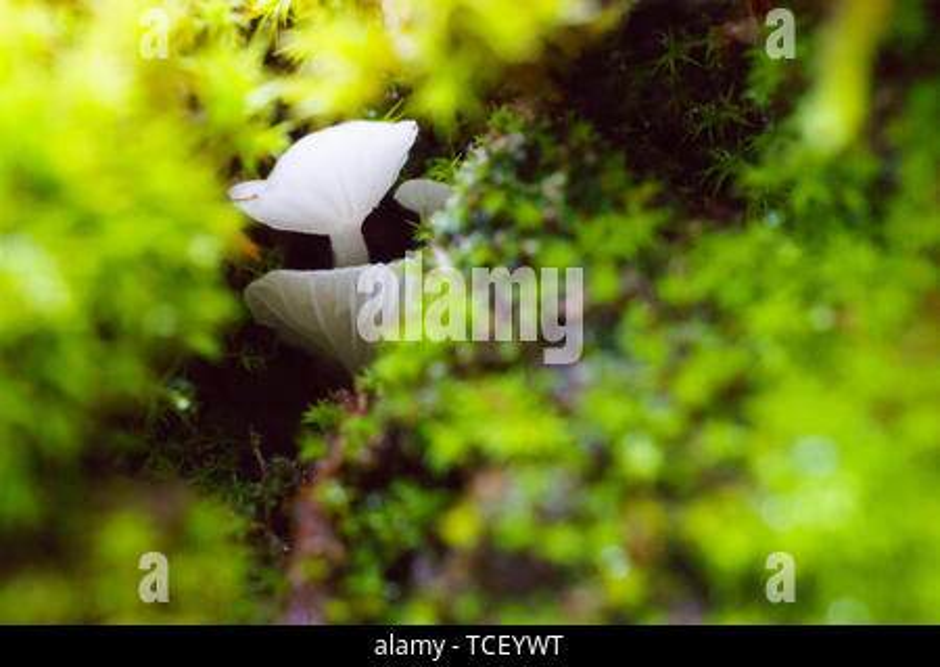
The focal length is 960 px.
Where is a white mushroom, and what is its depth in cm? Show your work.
Pixel: (331, 182)
Edges: (257, 220), (416, 136)
Size in the image = sqrt((416 - 257)^2 + (220 - 136)^2) = 180 px
True size ≈ 1.9 cm
Distance from the camera = focal length * true size / size in the image = 960 * 1.9 / 180 = 10.1 cm
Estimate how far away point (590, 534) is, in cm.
7.2
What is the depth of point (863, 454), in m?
0.07
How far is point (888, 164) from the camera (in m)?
0.08
